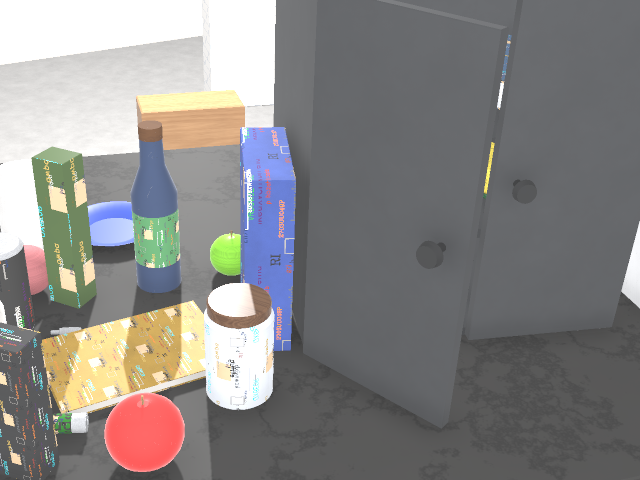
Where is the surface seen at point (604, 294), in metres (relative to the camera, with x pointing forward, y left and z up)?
(1.078, -0.364, -0.070)

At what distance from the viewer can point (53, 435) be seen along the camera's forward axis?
839 mm

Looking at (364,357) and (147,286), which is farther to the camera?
(147,286)

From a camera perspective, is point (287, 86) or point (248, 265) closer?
point (248, 265)

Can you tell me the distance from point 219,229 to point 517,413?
1.815ft

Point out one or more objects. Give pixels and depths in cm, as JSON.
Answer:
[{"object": "jar", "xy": [239, 346], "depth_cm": 89.0}, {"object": "book", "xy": [126, 358], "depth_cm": 99.4}]

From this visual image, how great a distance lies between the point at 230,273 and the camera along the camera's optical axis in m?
1.165

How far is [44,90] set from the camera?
3764mm

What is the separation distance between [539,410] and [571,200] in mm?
248

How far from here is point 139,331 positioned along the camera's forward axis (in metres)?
1.042

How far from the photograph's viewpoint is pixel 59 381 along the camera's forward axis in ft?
3.127

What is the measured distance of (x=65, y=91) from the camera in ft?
12.351

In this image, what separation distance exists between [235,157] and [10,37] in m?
2.925

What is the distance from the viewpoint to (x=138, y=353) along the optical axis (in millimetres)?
1004

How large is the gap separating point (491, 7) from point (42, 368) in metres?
0.755

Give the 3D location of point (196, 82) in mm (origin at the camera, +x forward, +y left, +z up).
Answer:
(3942, 578, 738)

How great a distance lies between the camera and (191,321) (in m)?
1.065

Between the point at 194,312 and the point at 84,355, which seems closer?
the point at 84,355
